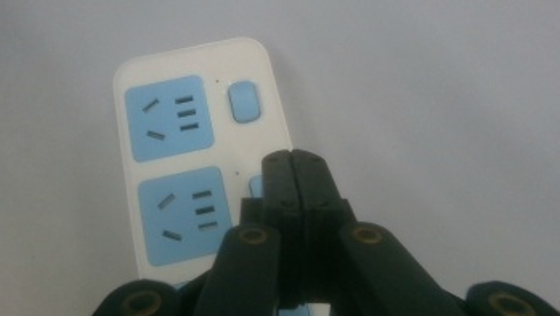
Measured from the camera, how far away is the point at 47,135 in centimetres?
16.8

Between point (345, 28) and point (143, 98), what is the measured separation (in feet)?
0.378

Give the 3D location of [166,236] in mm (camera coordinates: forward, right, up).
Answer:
(134, -45, -31)

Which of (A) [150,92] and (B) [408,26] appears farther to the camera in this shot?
(B) [408,26]

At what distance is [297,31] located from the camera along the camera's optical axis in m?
0.191

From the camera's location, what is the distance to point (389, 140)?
18.1cm

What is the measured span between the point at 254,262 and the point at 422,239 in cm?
13.2

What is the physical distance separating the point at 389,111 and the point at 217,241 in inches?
4.36

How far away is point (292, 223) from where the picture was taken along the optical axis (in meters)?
0.077

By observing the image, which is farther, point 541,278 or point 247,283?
point 541,278

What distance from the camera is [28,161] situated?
165mm

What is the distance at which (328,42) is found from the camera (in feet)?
0.626

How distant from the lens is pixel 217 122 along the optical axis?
146mm

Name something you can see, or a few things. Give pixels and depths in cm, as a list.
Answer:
- sockets [169,119]: 14.5 cm

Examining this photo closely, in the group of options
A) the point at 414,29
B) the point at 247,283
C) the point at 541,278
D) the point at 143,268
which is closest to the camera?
the point at 247,283

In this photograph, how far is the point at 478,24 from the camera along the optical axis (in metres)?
0.200

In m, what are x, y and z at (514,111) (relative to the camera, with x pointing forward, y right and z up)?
(0.190, 0.123, 0.025)

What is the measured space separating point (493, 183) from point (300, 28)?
128mm
